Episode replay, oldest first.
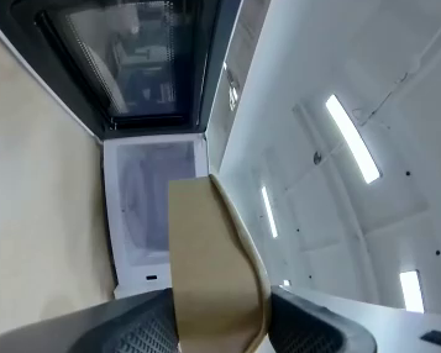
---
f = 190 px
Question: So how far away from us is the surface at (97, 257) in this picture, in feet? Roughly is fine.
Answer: 1 ft from the camera.

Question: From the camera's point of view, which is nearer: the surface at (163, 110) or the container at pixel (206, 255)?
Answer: Closer: the container at pixel (206, 255)

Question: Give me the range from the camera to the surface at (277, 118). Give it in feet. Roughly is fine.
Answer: About 13 ft from the camera.

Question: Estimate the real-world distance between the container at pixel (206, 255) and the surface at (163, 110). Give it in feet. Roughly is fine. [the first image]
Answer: It comes to 1 ft.

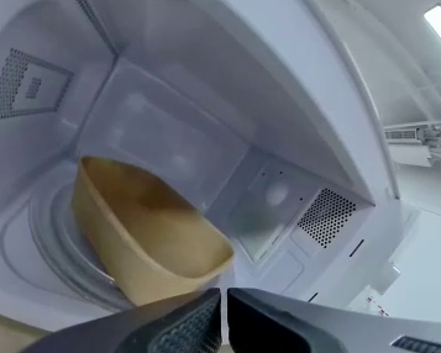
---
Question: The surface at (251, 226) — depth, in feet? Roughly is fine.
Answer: About 1 ft.

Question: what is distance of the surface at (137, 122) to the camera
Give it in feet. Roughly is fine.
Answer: Maybe 1 ft.

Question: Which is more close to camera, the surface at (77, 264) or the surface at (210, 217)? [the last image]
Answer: The surface at (77, 264), I think.

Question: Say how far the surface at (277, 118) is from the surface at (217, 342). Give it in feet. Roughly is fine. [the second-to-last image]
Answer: About 14 ft apart.

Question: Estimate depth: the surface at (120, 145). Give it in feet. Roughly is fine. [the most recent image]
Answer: Maybe 1 ft.

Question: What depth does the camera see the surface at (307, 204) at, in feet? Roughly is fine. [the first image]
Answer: Approximately 12 ft.

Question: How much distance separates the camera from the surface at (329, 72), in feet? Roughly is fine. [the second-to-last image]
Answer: That's 9 ft.

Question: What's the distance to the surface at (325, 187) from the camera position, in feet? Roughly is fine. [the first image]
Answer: 10 ft or so.

